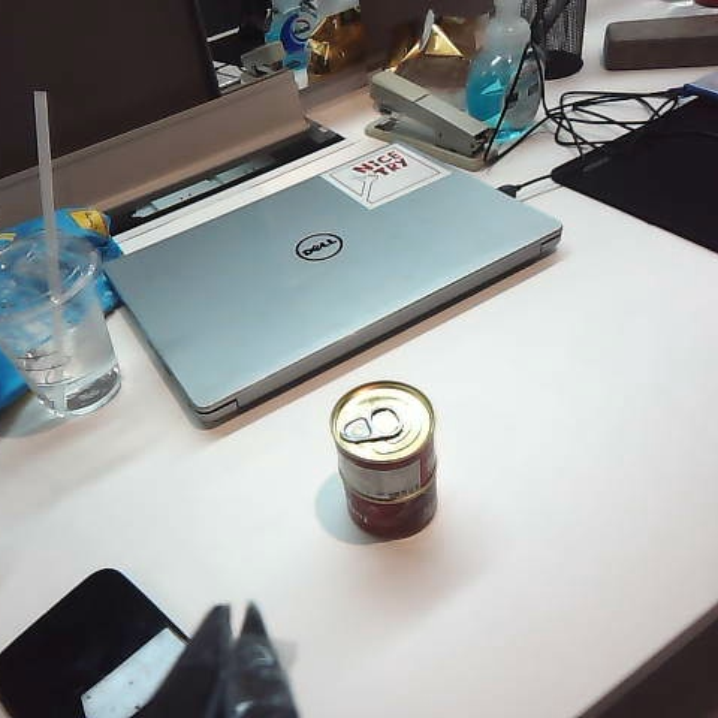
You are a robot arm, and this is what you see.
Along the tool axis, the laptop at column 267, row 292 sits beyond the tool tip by forty-three centimetres.
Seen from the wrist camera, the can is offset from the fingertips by five centimetres right.
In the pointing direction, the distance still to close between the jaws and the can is twenty-three centimetres.
